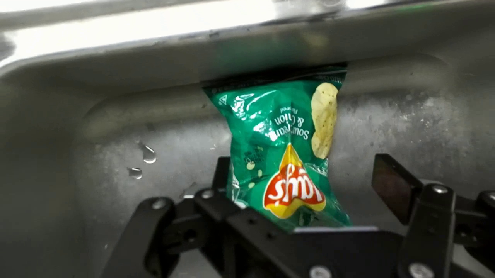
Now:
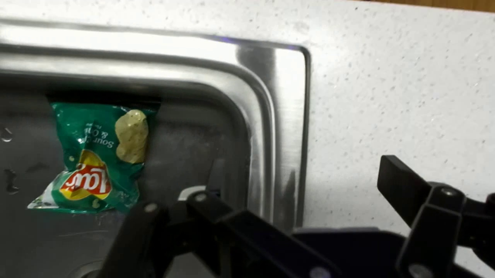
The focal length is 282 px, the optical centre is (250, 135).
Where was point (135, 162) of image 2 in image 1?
[324, 157]
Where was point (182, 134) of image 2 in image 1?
[369, 110]
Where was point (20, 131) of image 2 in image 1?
[165, 146]
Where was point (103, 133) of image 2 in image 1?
[299, 120]
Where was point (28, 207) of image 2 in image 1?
hidden
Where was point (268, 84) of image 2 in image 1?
out of view
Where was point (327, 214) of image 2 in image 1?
out of view
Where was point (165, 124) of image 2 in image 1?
[346, 100]
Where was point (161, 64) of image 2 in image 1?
out of view
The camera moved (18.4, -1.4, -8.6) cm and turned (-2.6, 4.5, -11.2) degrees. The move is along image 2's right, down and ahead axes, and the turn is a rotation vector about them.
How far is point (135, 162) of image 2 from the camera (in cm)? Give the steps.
In image 1: (324, 157)
Lens distortion: small
Without the rotation = (324, 157) rotated by (2.6, -4.5, 11.2) degrees = (296, 156)
Disparity in x = 296 - 135 = 161 px
Pixels from centre = 296 - 250 = 46 px
Depth = (focal length · move right - pixels from centre · move ahead) / disparity = (282 · 18.4 - 46 · (-8.6)) / 161 = (5188.8 - (-395.6)) / 161 = 5584.4 / 161 = 34.7 cm
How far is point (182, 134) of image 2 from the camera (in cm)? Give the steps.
In image 1: (369, 110)
Lens distortion: small
Without the rotation = (369, 110) rotated by (2.6, -4.5, 11.2) degrees = (348, 119)
Disparity in x = 348 - 182 = 166 px
Pixels from centre = 348 - 250 = 98 px
Depth = (focal length · move right - pixels from centre · move ahead) / disparity = (282 · 18.4 - 98 · (-8.6)) / 166 = (5188.8 - (-842.8)) / 166 = 6031.6 / 166 = 36.3 cm
